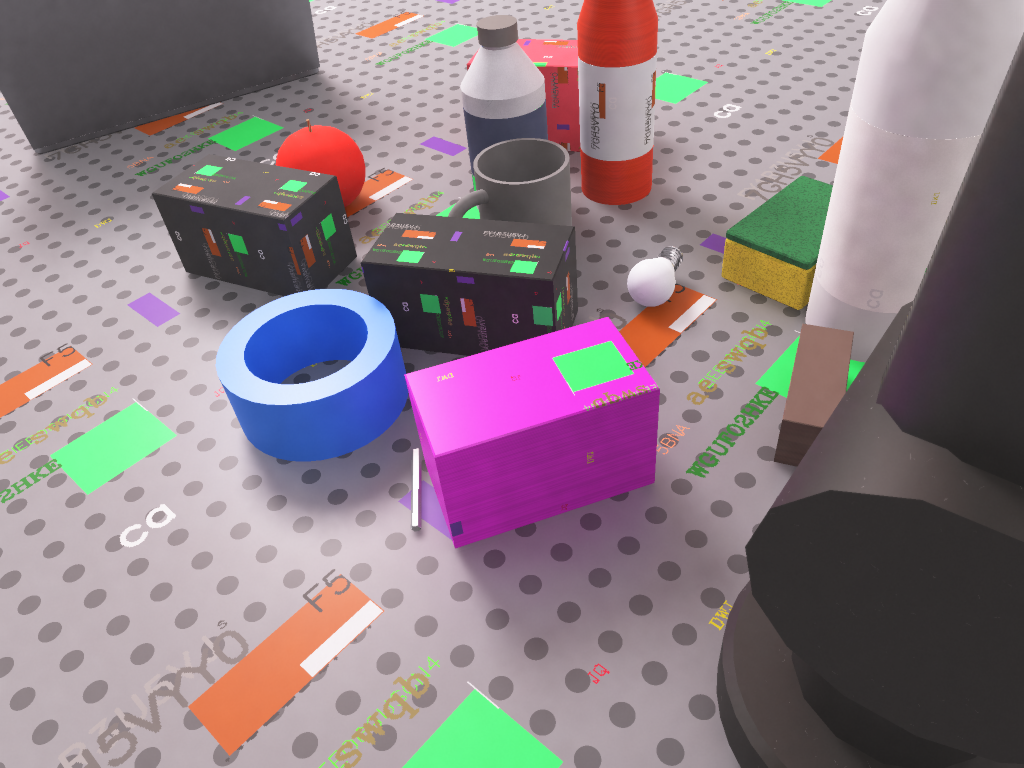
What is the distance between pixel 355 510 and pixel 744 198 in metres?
0.414

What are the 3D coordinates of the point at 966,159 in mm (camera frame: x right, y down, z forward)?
(232, -115, 405)

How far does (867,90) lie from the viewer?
410 millimetres

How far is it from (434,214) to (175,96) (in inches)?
15.40

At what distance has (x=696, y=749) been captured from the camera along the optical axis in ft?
1.104

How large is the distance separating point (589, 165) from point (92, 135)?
1.820 feet

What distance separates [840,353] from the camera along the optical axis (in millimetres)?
458

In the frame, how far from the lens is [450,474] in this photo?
0.383 metres

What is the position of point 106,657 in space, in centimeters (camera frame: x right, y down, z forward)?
(-20.1, 13.5, 39.3)

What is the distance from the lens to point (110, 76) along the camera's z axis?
2.659ft

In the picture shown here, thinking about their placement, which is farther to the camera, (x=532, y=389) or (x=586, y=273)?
(x=586, y=273)

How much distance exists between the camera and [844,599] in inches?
8.91

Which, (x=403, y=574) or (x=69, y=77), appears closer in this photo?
(x=403, y=574)

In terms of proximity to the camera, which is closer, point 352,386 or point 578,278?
point 352,386

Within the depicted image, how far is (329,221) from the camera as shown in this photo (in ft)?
1.950

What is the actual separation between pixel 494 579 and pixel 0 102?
0.927 metres

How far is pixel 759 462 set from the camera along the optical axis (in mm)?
448
